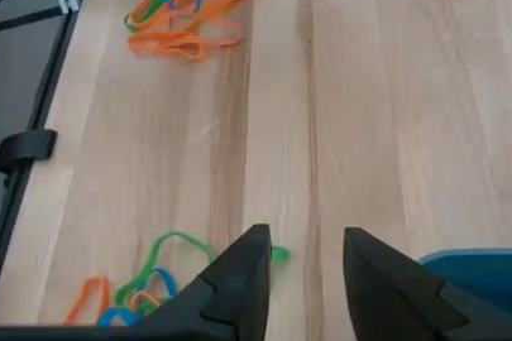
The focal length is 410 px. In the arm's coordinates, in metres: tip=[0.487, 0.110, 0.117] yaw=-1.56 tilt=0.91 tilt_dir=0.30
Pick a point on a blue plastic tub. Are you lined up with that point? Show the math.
Blue plastic tub: pixel (507, 277)
Where the gripper would land if lowered straight down: (373, 312)
Gap right in the image ≈ 0.058 m
Gap up in the image ≈ 0.004 m
Image right, in the arm's axes = (cos(yaw), sin(yaw)) = (cos(-1.56), sin(-1.56)) = (0.011, -1.000)
Image up, in the arm's axes = (-sin(yaw), cos(yaw)) = (1.000, 0.011)
Move = gap right × image right + gap up × image up = 0.058 × (0.011, -1.000) + 0.004 × (1.000, 0.011) = (0.005, -0.058) m
Goal = tip + move = (0.487, 0.110) + (0.005, -0.058) = (0.492, 0.052) m
Length of the move = √(0.005² + (-0.058)²) = 0.058 m
Lined up (within 0.02 m)? 0.058 ≥ 0.02, so no
